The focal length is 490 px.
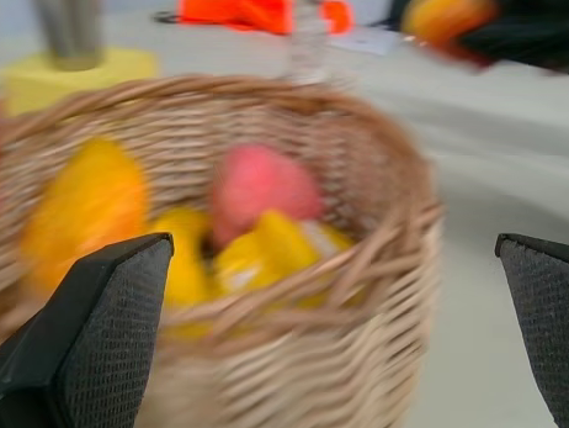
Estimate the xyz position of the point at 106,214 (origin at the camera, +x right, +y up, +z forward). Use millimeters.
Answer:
(-80, 0, 221)

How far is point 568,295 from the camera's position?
7.6 centimetres

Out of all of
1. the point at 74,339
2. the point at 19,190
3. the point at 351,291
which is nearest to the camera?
the point at 74,339

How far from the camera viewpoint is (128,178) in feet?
0.783

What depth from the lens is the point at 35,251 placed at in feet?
0.691

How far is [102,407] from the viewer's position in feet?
0.228

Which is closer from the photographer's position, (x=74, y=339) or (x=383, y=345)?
(x=74, y=339)

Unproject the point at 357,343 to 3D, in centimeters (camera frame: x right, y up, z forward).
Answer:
(2.2, -3.9, 14.7)

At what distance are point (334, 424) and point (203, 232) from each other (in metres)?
0.130

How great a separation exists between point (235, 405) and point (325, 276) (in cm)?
4.5

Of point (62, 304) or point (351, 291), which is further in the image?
point (351, 291)

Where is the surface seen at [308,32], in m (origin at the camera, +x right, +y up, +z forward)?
(0.012, 0.093, 0.249)

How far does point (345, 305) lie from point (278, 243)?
0.304 feet

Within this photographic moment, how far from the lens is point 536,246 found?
0.282 ft

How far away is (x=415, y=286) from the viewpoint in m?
0.158

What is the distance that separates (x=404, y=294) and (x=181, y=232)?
13.0 cm

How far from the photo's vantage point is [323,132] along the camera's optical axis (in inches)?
10.22

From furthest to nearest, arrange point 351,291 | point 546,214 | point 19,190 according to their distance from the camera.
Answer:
point 546,214 > point 19,190 > point 351,291

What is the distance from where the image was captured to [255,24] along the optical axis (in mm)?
738

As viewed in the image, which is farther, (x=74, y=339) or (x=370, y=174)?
(x=370, y=174)

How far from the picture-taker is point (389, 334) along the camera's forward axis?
160 mm
